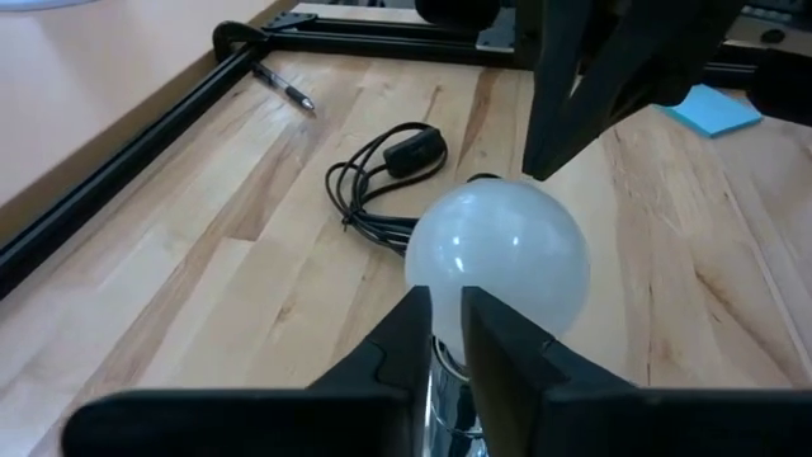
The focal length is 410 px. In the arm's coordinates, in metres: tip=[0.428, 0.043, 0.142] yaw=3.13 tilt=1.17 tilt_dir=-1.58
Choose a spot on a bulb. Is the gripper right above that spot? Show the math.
Bulb: pixel (497, 241)
Spot straight below the gripper: (446, 318)
Error right in the image ≈ 0.016 m
Error up in the image ≈ 0.019 m
Image right, in the arm's axes = (cos(yaw), sin(yaw)) = (cos(3.13), sin(3.13)) = (-1.000, 0.012)
Image up, in the arm's axes = (-sin(yaw), cos(yaw)) = (-0.012, -1.000)
Move = error right × image right + error up × image up = 0.016 × (-1.000, 0.012) + 0.019 × (-0.012, -1.000) = (-0.016, -0.019) m
New position = tip + move = (0.428, 0.043) + (-0.016, -0.019) = (0.412, 0.024) m
Length of the move = √((-0.016)² + (-0.019)²) = 0.025 m
Lined up (within 0.02 m)? 0.025 ≥ 0.02, so no
